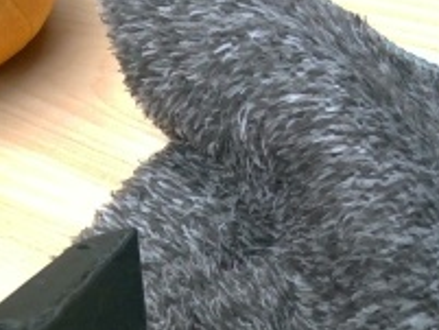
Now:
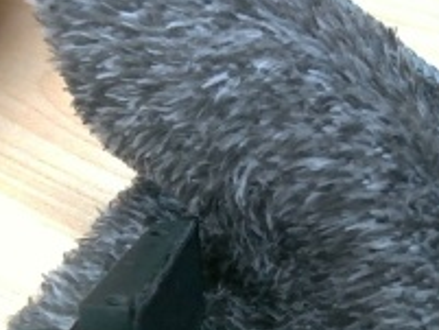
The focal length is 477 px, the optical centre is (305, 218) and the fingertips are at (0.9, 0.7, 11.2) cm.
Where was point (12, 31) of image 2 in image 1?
[71, 50]
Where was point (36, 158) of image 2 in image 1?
[90, 138]
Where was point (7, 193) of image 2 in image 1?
[67, 162]
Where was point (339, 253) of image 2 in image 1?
[312, 162]
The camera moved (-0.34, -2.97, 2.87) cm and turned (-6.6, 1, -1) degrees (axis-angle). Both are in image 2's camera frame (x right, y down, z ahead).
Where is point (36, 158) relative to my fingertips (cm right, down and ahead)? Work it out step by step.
Same point in image 1: (90, 138)
Lens distortion: small
With the camera's turn undone = (90, 138) rotated by (6.6, -1, 1) degrees = (76, 75)
Shift in y = 75 − 158 = -83 px
Pixels from centre = 75 − 218 = -143 px
Depth = (focal length × move down − pixels from centre × move ahead) ÷ shift = (477 × (-2.97) − (-143) × 2.87) ÷ (-83) = (-1416.69 − (-410.41)) ÷ (-83) = -1006.28 ÷ (-83) = 12.1 cm
Right of the camera = (x − centre x) × depth ÷ focal length = (36 − 305) × 12.1 ÷ 477 = -6.8 cm
Down from the camera = (y − centre y) × depth ÷ focal length = (158 − 218) × 12.1 ÷ 477 = -1.5 cm
From the fingertips = (right, down, depth) − fingertips = (-6.8, -1.5, 12.1) − (0.9, 0.7, 11.2) = (-7.7, -2.2, 0.9) cm
Between the fingers? no
